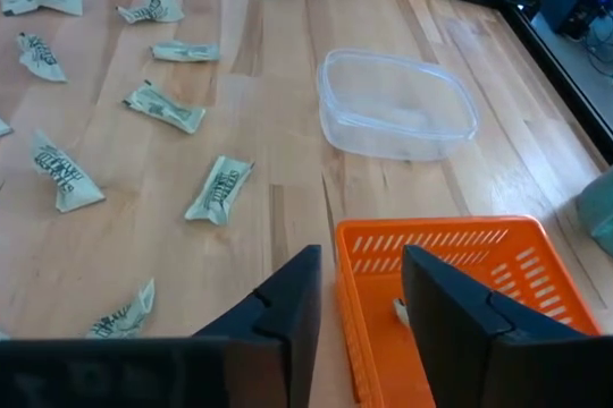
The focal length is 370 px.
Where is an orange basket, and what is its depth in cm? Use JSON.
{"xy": [497, 247], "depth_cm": 27.2}
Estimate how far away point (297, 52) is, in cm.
39.5
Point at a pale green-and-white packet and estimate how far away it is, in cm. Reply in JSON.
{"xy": [78, 192], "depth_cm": 22.9}
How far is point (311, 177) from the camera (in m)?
0.30
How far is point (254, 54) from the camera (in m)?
0.37
